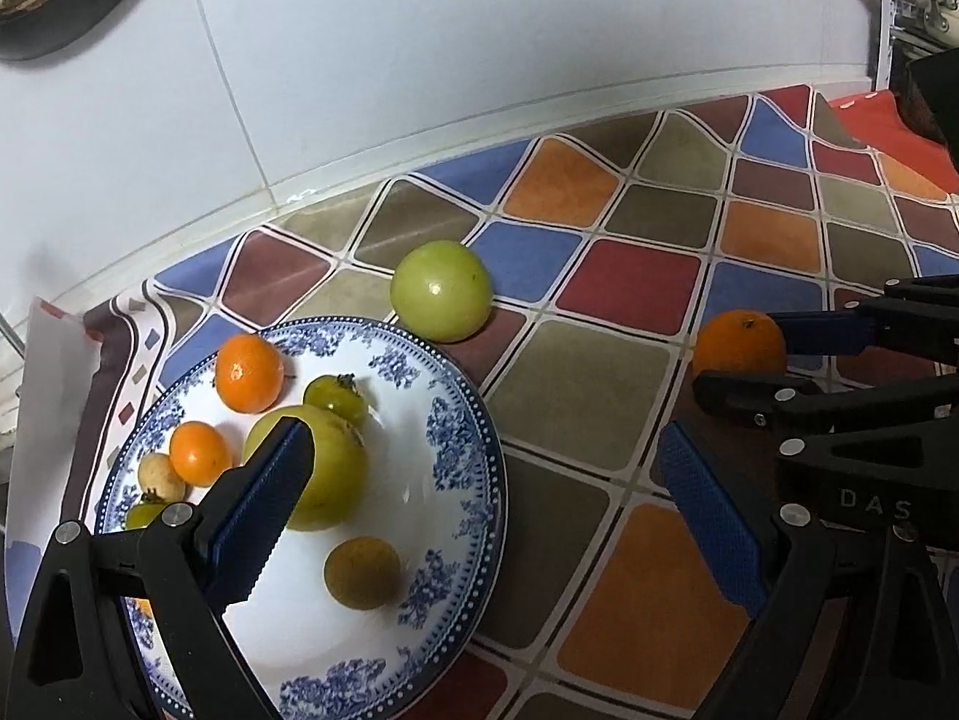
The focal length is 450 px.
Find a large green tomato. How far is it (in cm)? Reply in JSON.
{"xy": [441, 289], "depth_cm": 20.5}
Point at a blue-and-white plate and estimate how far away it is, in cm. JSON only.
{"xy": [462, 459], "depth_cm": 16.3}
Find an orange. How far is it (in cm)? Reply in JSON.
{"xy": [740, 342], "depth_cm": 15.1}
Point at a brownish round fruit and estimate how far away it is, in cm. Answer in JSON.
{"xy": [363, 572], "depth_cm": 12.4}
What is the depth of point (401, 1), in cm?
24.4
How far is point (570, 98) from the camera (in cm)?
32.2
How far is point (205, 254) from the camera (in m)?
0.28
